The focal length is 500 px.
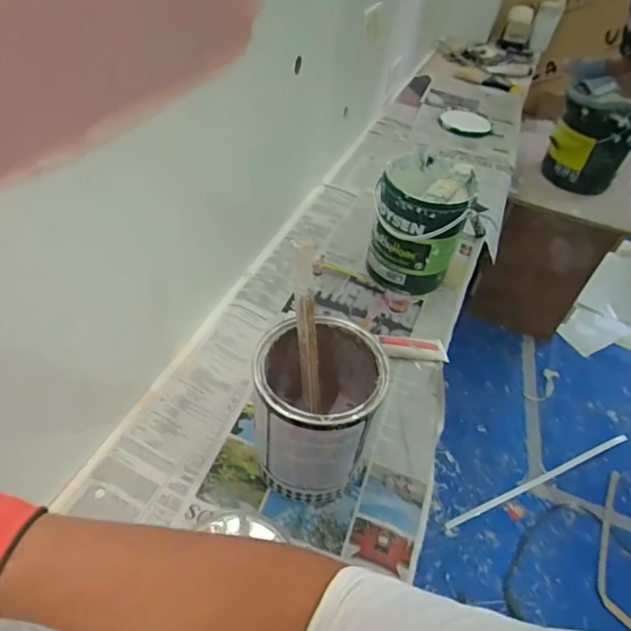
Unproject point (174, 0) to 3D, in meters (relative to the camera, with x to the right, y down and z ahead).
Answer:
(-0.196, -0.439, 0.688)

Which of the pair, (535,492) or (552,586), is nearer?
(552,586)

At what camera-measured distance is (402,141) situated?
1401 mm

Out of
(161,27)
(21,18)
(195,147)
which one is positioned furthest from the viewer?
(195,147)

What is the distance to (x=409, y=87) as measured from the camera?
5.946ft

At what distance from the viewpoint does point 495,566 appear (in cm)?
151.1

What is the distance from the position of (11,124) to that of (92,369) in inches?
13.79

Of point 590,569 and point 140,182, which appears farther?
point 590,569

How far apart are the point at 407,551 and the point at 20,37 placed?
690mm

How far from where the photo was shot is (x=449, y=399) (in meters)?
2.024

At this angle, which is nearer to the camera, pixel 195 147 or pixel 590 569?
pixel 195 147

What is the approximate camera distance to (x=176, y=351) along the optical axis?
815 mm

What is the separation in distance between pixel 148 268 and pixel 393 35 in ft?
4.014

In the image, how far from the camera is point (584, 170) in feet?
5.913

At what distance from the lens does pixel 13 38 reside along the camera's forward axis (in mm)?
381

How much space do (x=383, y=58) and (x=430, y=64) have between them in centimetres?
59.8

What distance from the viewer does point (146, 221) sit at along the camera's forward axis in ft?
2.339

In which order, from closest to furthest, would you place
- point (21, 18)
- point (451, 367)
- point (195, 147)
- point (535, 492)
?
1. point (21, 18)
2. point (195, 147)
3. point (535, 492)
4. point (451, 367)

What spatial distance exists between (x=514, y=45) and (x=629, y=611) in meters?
2.187

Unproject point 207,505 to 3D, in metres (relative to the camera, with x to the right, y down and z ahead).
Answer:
(-0.145, 0.255, 0.668)

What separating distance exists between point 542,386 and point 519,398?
144 millimetres

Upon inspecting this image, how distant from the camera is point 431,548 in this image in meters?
1.536

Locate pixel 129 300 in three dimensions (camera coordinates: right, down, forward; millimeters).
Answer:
(-266, -22, 709)
